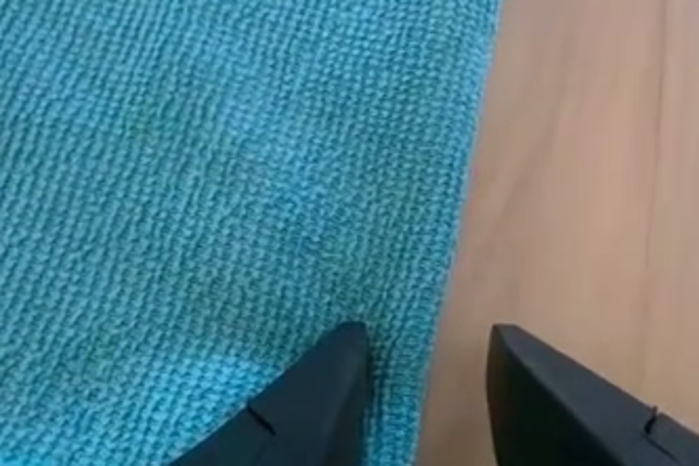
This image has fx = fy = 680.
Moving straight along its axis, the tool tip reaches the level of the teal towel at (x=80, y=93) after 26 mm.
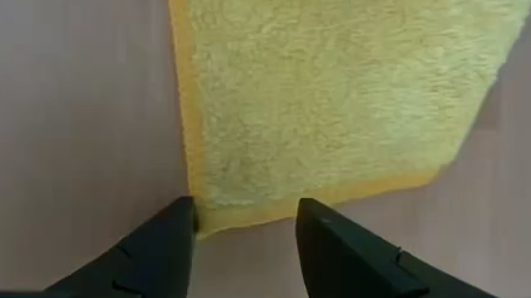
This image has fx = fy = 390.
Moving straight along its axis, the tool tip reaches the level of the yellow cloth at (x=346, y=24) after 34 mm.
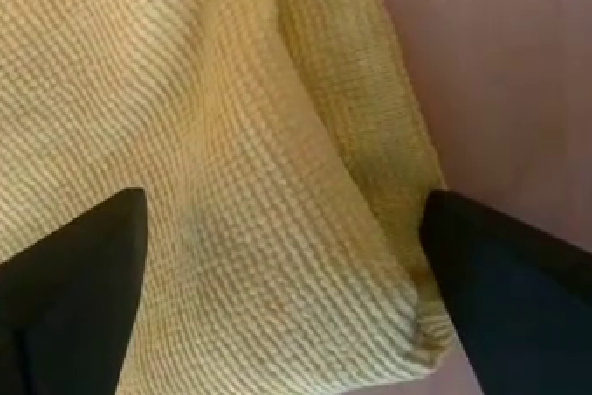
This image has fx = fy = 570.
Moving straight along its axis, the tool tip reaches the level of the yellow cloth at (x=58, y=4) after 28 mm.
